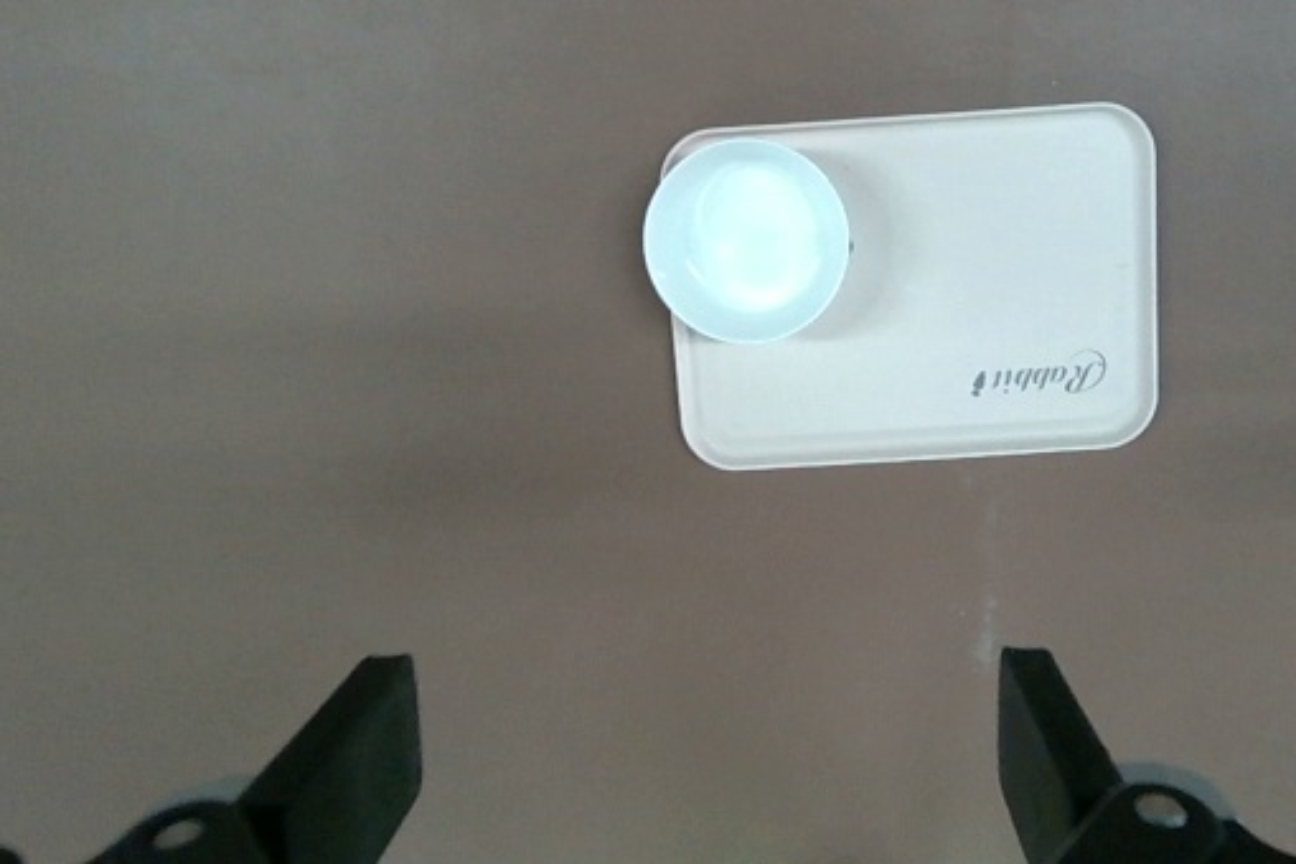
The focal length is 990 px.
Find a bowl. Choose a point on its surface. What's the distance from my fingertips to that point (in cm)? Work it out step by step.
Where the fingertips would meet: at (713, 670), depth ≈ 16.4 cm
Bowl: at (748, 240), depth ≈ 60.7 cm
Ahead = object depth − fingertip depth = 60.7 − 16.4 = 44.3 cm
Right of the fingertips ≈ -0.6 cm
Down from the fingertips ≈ -9.8 cm
Straight-line distance = √(ahead² + right² + down²) = √(44.3² + (-0.6)² + (-9.8)²) = 45.4 cm
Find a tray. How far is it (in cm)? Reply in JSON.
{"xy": [1022, 290], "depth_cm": 62.6}
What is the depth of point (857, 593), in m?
0.663
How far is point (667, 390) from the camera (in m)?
0.643
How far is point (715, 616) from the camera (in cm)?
66.7
